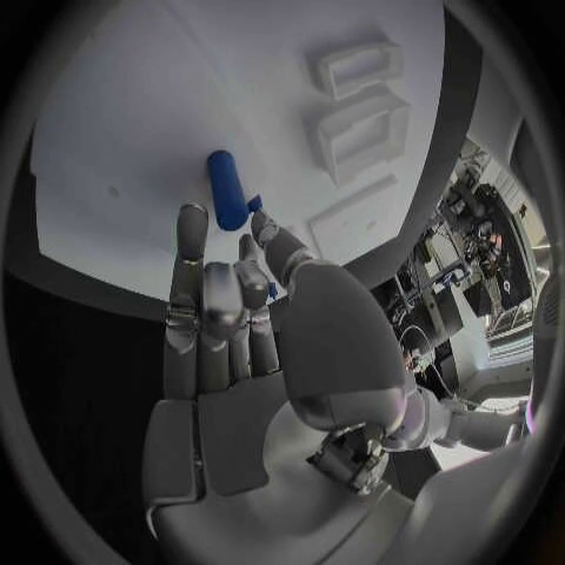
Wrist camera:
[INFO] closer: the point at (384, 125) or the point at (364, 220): point at (384, 125)
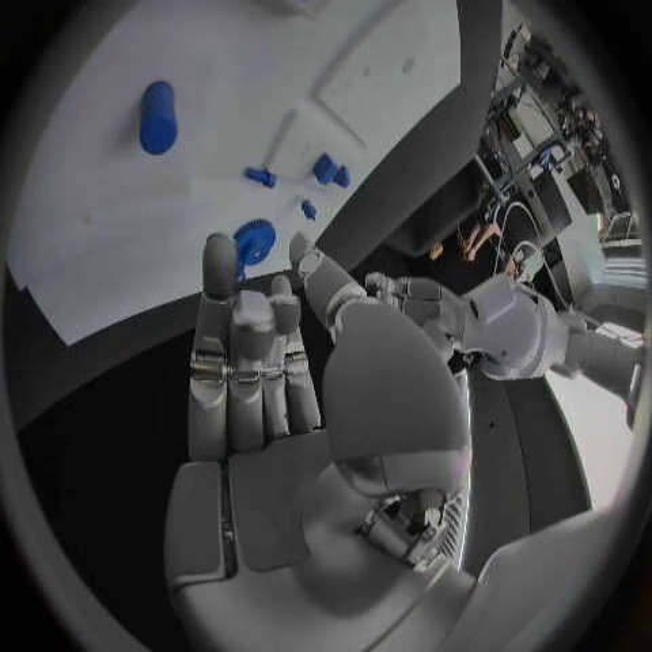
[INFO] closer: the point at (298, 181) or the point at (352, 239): point at (298, 181)
